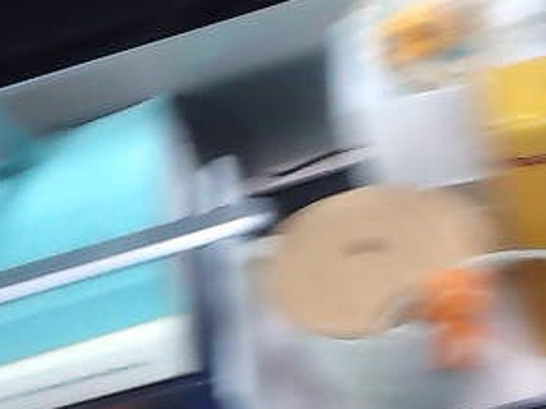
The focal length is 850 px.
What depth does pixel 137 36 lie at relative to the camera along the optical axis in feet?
1.310

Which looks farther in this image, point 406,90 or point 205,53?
point 205,53

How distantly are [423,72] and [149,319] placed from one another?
0.582 feet

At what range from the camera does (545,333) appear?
41.2cm

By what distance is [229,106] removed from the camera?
0.614 m

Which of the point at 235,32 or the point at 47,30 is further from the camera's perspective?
the point at 235,32

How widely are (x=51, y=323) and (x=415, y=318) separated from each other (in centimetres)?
17.0

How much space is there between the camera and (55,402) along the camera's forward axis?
0.408 metres

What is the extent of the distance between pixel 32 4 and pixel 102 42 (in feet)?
0.114

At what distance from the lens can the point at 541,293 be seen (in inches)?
15.66

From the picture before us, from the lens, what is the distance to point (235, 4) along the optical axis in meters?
0.397

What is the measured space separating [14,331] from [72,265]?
0.131 feet

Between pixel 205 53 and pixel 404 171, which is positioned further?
pixel 205 53

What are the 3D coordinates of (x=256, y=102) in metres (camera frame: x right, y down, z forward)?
(-0.012, -0.074, 0.615)

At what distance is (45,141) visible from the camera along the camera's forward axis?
21.33 inches

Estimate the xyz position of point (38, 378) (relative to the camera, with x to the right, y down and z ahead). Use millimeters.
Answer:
(-111, 82, 405)

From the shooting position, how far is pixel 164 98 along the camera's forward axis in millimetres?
606

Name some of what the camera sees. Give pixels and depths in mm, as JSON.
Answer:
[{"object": "tan lid", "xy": [364, 286], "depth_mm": 377}]
